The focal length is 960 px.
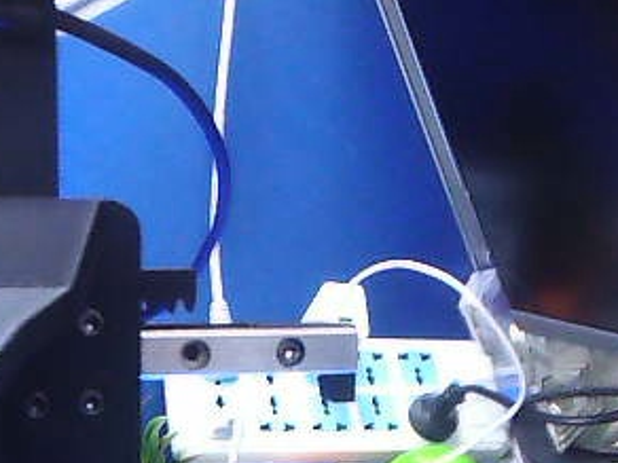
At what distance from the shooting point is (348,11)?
0.778 metres

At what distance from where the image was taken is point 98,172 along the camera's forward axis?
699 millimetres

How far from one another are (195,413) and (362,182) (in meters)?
0.248

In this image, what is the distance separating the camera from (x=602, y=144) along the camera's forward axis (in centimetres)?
48.8

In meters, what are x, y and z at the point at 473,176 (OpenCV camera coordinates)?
(0.095, -0.031, 0.577)

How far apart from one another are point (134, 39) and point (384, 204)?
264 mm

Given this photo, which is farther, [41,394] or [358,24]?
[358,24]

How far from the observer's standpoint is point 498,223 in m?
0.584

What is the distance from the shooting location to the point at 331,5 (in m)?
0.769

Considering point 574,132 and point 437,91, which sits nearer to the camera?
point 574,132

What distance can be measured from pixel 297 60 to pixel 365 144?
96mm

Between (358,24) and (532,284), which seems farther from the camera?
(358,24)

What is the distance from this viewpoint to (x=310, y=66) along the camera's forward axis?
770mm

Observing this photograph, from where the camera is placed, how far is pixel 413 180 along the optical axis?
84.5 cm

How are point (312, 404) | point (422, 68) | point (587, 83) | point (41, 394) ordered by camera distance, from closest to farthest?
point (41, 394) → point (587, 83) → point (422, 68) → point (312, 404)

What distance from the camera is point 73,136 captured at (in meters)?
0.686

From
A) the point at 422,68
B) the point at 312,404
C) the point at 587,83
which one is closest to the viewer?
the point at 587,83

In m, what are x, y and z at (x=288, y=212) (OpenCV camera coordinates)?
(-0.017, -0.015, 0.789)

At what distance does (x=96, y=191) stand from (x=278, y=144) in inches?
6.09

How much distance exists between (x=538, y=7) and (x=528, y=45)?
22 mm

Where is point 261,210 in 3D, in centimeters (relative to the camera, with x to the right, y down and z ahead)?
(-3.8, -1.7, 77.6)

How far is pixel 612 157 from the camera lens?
488mm

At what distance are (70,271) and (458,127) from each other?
1.402 ft
